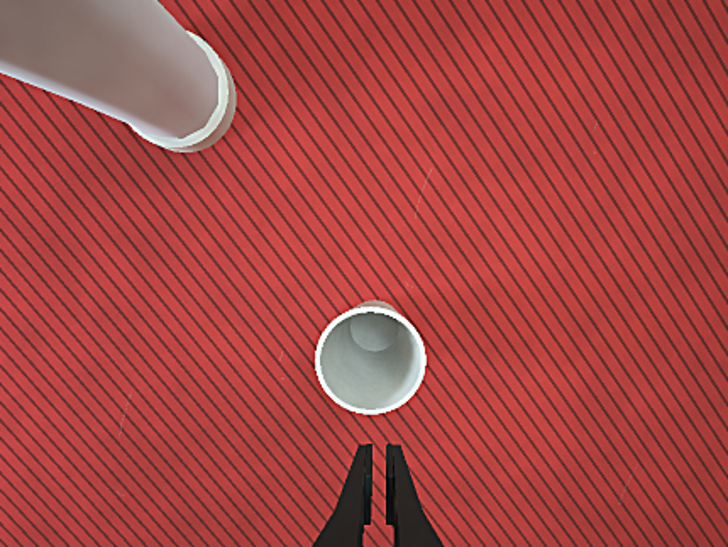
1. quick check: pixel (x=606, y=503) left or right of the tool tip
Pretty sure it's right.
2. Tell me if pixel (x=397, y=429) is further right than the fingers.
yes
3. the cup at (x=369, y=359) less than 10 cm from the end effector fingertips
no
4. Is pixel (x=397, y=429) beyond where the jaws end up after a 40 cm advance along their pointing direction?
no
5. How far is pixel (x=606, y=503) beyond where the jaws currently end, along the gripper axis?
Estimated 21.9 cm.
